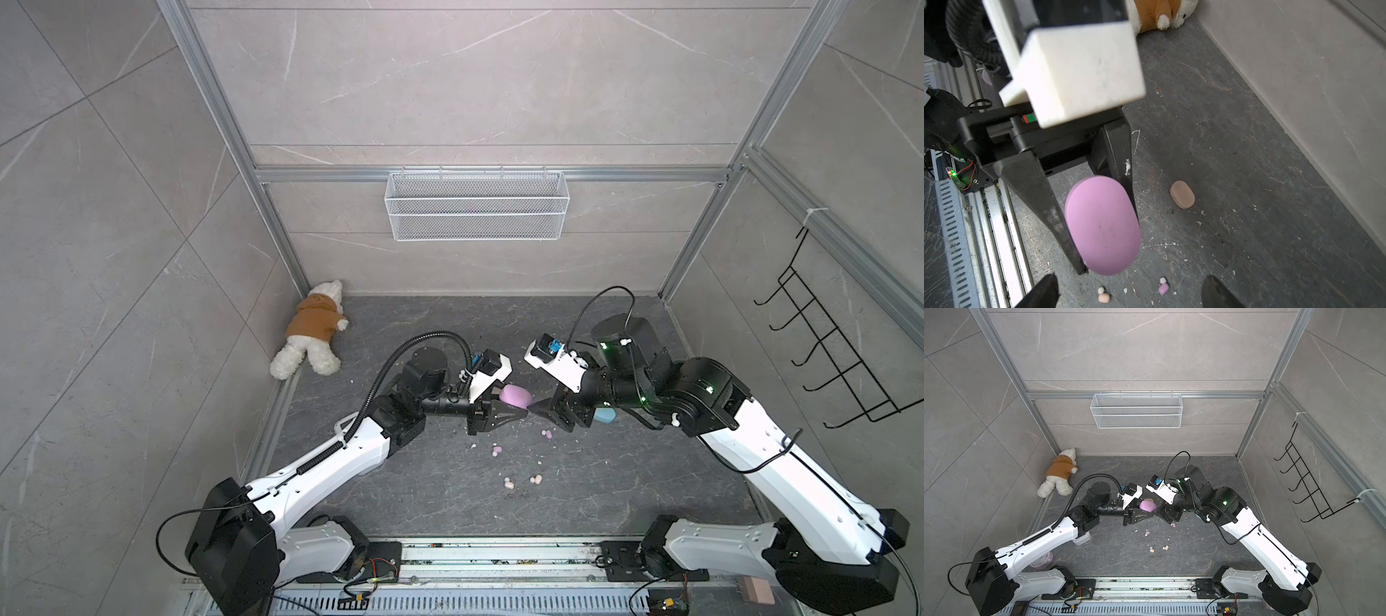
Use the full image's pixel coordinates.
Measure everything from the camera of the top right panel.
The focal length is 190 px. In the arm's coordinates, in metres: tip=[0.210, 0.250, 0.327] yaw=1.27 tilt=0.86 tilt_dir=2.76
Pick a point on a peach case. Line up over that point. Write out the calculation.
Peach case: pixel (1181, 194)
Where the gripper would land: (1114, 266)
Error right in the image ≈ 0.142 m
Error up in the image ≈ 0.134 m
Image right, in the arm's axes = (cos(yaw), sin(yaw)) = (cos(1.27), sin(1.27)) = (0.296, 0.955)
Image up, in the arm's axes = (-sin(yaw), cos(yaw)) = (-0.955, 0.296)
Move = error right · image right + error up · image up = 0.142 · (0.296, 0.955) + 0.134 · (-0.955, 0.296) = (-0.086, 0.175) m
Target = tip + move = (0.210, 0.250) + (-0.086, 0.175) = (0.124, 0.425) m
Distance to move = √((-0.086)² + 0.175²) = 0.195 m
Lined up before moving (within 0.02 m)? 0.195 ≥ 0.02, so no
